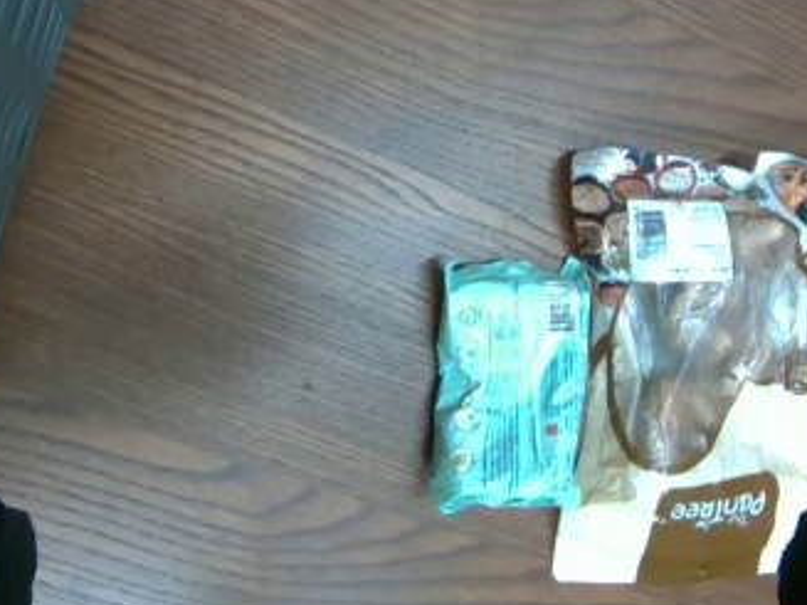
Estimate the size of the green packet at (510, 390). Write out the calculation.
Actual size: about 11.5 cm
Opposite edges: (504, 508), (517, 264)
Size in pixels = sqrt((517 - 504)^2 + (508 - 264)^2) = 244 px
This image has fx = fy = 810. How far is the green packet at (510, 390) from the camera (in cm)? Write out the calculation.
Distance from the camera = focal length * actual size / size in pixels = 810 * 11.5 / 244 = 38.2 cm
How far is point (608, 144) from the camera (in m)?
0.411
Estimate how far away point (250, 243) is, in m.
0.379
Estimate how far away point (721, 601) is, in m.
0.441
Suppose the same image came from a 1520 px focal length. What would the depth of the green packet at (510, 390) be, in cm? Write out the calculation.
Distance from the camera = focal length * actual size / size in pixels = 1520 * 11.5 / 244 = 71.6 cm
